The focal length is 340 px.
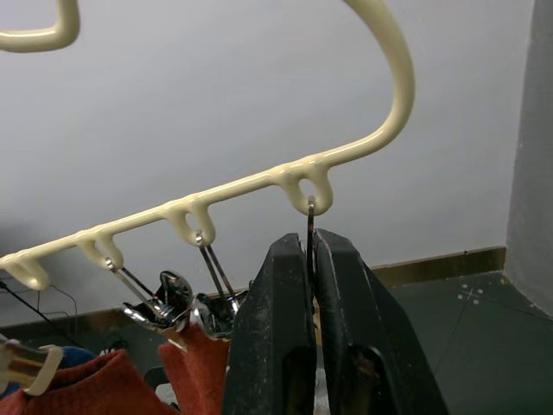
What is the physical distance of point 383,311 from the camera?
0.220ft

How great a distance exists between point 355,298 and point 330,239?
24mm

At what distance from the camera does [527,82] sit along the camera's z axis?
0.727 m

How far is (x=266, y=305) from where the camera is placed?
68mm

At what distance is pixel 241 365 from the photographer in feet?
0.199

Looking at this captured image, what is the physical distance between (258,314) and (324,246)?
0.028 meters

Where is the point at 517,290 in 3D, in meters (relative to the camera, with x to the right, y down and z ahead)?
(0.675, 0.244, 0.942)

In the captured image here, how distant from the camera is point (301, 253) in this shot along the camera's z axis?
83 millimetres

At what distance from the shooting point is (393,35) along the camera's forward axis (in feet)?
0.282

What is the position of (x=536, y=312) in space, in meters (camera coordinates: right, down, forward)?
(0.683, 0.285, 0.883)

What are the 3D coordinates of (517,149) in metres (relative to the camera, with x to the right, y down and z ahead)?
(0.578, -0.133, 0.807)

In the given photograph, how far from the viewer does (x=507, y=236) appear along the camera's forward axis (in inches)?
37.36

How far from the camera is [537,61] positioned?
2.261ft

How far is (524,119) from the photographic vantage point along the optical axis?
0.763 meters
